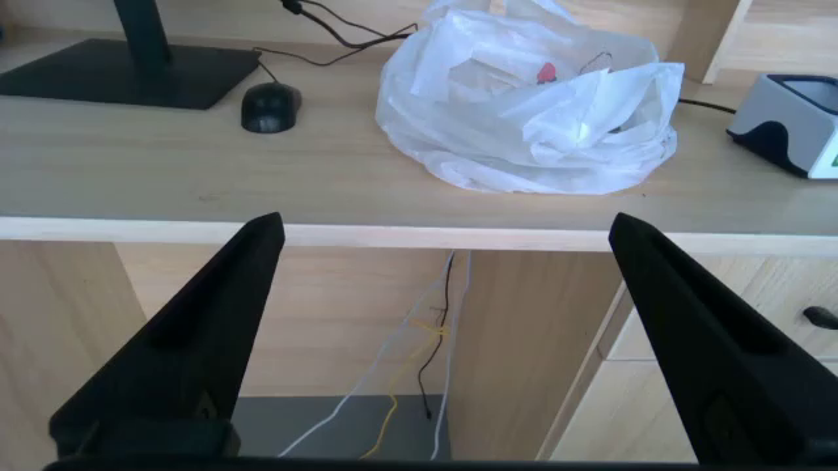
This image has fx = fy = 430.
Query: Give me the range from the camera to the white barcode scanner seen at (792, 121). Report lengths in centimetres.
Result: 41.2 cm
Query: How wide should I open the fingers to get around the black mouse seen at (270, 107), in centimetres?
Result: 5.3 cm
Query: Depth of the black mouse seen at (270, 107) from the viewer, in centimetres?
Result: 40.9 cm
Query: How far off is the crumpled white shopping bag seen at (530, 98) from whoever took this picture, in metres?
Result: 0.315 m
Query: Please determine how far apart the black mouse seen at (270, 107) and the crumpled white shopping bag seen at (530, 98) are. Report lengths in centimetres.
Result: 24.3 cm
